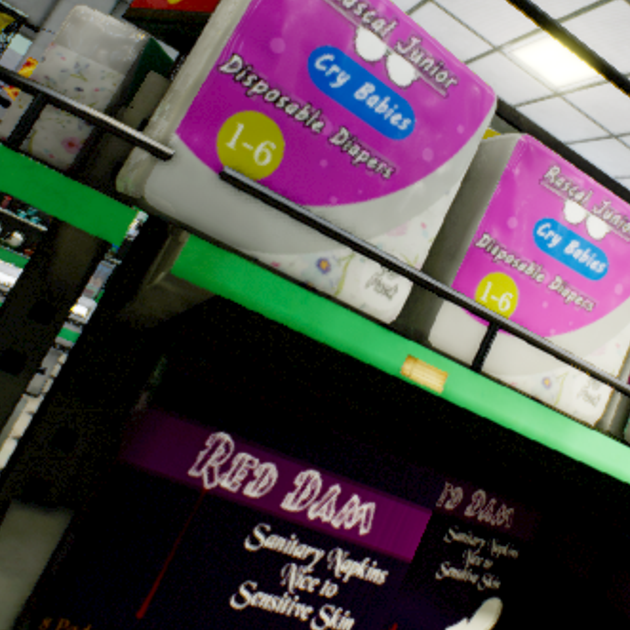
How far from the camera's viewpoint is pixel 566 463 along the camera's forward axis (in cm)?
170

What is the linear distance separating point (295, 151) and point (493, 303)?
0.54 metres

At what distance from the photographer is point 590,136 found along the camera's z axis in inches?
258

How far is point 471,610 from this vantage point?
143cm

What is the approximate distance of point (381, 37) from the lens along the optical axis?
937 millimetres

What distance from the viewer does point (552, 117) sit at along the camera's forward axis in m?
6.56

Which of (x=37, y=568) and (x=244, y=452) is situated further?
(x=37, y=568)

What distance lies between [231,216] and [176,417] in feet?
0.94

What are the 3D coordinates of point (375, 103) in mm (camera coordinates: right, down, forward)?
(102, -354, 962)

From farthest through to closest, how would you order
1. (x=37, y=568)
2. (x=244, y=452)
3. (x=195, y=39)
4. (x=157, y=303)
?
(x=195, y=39) > (x=37, y=568) > (x=157, y=303) > (x=244, y=452)

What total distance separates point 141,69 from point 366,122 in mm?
662

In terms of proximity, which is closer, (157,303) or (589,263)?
(157,303)

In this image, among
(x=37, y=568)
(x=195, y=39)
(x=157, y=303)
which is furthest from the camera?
(x=195, y=39)

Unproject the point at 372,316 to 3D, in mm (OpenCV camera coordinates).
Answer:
(105, -5, 1071)

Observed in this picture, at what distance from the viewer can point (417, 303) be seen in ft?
4.15

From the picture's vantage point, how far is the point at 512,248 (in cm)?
120

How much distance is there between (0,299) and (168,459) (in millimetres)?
5667

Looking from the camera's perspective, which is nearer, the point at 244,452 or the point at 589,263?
the point at 244,452

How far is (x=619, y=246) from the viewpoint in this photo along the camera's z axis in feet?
4.18

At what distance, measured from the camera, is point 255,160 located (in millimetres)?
908

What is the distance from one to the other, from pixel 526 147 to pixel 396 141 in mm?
352

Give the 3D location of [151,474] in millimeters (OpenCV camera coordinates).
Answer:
(-199, 192, 863)

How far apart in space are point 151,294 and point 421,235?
46 cm
